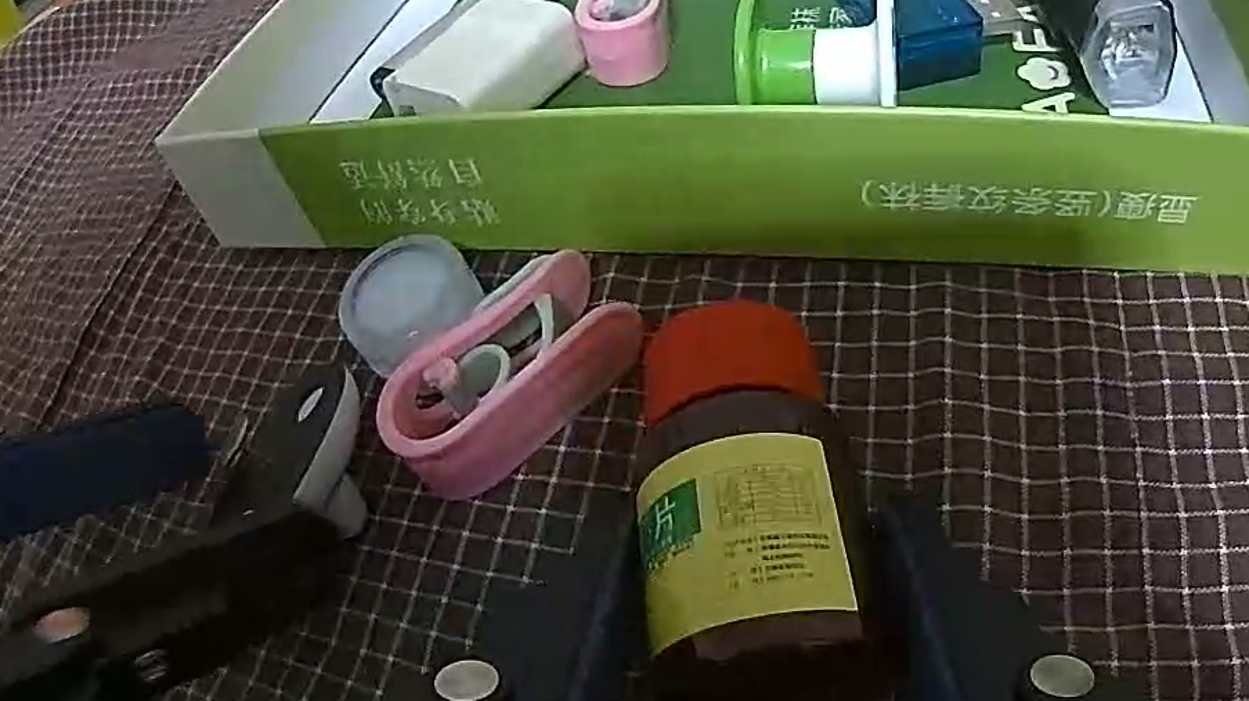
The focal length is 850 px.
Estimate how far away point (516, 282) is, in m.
0.147
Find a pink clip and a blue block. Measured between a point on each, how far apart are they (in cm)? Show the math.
Pink clip: at (462, 445), depth: about 12.9 cm
Blue block: at (938, 26), depth: about 17.7 cm
Gap in the image plane: about 12.1 cm
Depth gap = 17.7 - 12.9 = 4.8 cm
Straight-line distance = sqrt(gap in the image plane^2 + depth gap^2) = sqrt(12.1^2 + 4.8^2) = 13.0 cm
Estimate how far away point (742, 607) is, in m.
0.090
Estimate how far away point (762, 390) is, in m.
0.114
